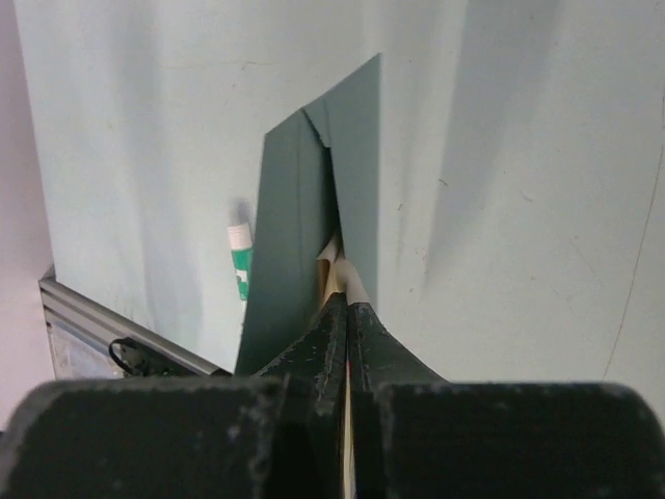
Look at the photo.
Input: At what distance from the camera does point (63,112) appear? In centimetres, please. Use a full sentence.
Output: Relative to the camera, point (63,112) sits at a depth of 53.7 cm.
Input: At what distance from the camera does point (554,160) appear? In centimetres, please. Use a full sentence.
Output: Relative to the camera, point (554,160) sits at a depth of 25.6 cm.
Input: At what distance from the camera does point (500,46) appear? In centimetres, please. Use a full sentence.
Output: Relative to the camera, point (500,46) sits at a depth of 25.8 cm.
Input: At what distance from the camera does point (160,263) appear? In centimetres, please. Use a full sentence.
Output: Relative to the camera, point (160,263) sits at a depth of 50.3 cm.
Input: At what distance from the camera does point (259,457) appear? In centimetres, please. Use a full sentence.
Output: Relative to the camera, point (259,457) sits at a depth of 3.1 cm.
Input: At what distance from the camera does point (55,192) appear? In centimetres, please. Use a full sentence.
Output: Relative to the camera, point (55,192) sits at a depth of 59.6 cm.
